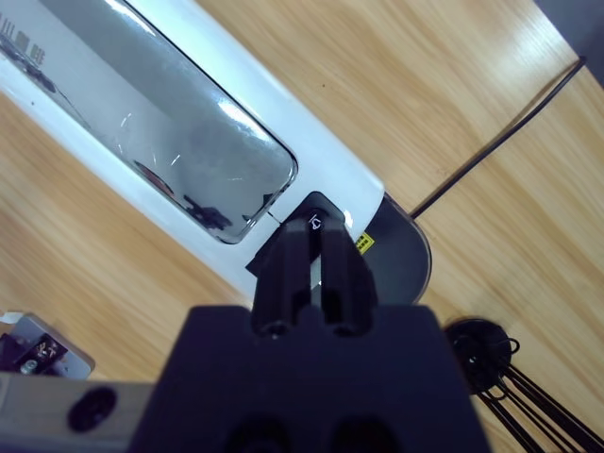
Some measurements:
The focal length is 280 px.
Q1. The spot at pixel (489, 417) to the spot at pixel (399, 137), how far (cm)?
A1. Approximately 41.1 centimetres

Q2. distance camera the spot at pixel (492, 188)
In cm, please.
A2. Approximately 34.4 centimetres

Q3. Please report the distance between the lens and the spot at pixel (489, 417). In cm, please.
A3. Approximately 39.6 centimetres

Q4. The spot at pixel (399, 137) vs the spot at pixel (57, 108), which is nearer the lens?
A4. The spot at pixel (57, 108)

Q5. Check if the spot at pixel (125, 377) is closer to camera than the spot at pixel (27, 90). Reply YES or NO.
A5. NO

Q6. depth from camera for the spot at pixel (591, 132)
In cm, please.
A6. Approximately 33.6 centimetres

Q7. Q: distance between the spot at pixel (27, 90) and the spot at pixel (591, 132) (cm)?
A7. Approximately 52.5 centimetres

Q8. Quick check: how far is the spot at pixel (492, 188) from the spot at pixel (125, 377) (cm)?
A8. Approximately 52.5 centimetres

